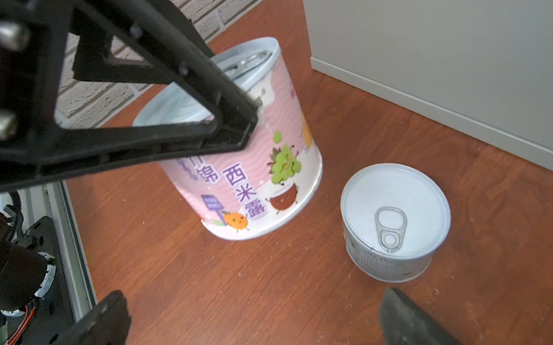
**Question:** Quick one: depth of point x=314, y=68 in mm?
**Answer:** 416 mm

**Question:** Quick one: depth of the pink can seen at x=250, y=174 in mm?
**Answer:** 108 mm

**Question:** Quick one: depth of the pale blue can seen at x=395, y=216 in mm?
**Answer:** 214 mm

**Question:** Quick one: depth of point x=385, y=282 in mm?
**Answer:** 249 mm

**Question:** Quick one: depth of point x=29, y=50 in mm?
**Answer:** 52 mm

